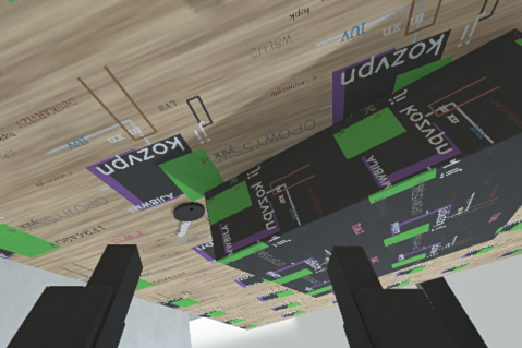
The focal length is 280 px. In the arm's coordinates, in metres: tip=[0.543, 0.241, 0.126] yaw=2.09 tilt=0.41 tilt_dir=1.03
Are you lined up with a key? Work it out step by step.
Key: at (187, 215)
Spot straight below the gripper: (209, 137)
Error right in the image ≈ -0.025 m
Error up in the image ≈ -0.081 m
Image right, in the arm's axes = (cos(yaw), sin(yaw)) = (cos(2.09), sin(2.09)) = (-0.496, 0.868)
Image up, in the arm's axes = (-sin(yaw), cos(yaw)) = (-0.868, -0.496)
Move = error right × image right + error up × image up = -0.025 × (-0.496, 0.868) + (-0.081) × (-0.868, -0.496) = (0.083, 0.018) m
Target = tip + move = (0.543, 0.241) + (0.083, 0.018) = (0.626, 0.259) m
Distance to move = √(0.083² + 0.018²) = 0.085 m
Lined up (within 0.02 m)? 0.085 ≥ 0.02, so no
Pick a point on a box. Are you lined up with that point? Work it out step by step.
Box: at (409, 168)
Spot straight below the gripper: (209, 137)
Error right in the image ≈ 0.100 m
Error up in the image ≈ 0.007 m, after correcting for the viewing angle (in raw pixels, the point is below the landing spot)
Image right, in the arm's axes = (cos(yaw), sin(yaw)) = (cos(2.09), sin(2.09)) = (-0.496, 0.868)
Image up, in the arm's axes = (-sin(yaw), cos(yaw)) = (-0.868, -0.496)
Move = error right × image right + error up × image up = 0.100 × (-0.496, 0.868) + 0.007 × (-0.868, -0.496) = (-0.056, 0.083) m
Target = tip + move = (0.543, 0.241) + (-0.056, 0.083) = (0.487, 0.324) m
Distance to move = √((-0.056)² + 0.083²) = 0.100 m
Lined up (within 0.02 m)? 0.100 ≥ 0.02, so no
